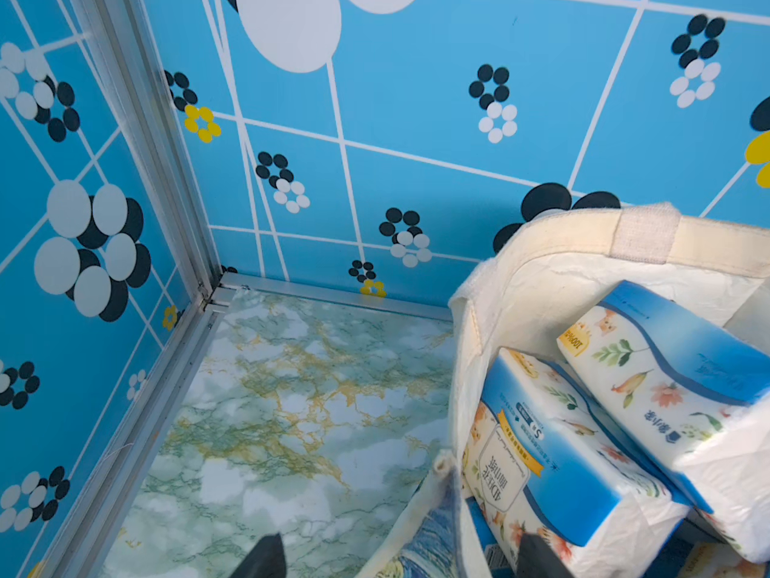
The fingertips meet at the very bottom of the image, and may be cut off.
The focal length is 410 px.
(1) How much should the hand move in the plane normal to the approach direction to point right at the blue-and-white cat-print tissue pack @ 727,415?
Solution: Right 0.158 metres and down 0.035 metres
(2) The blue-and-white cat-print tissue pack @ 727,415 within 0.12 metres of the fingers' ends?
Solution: No
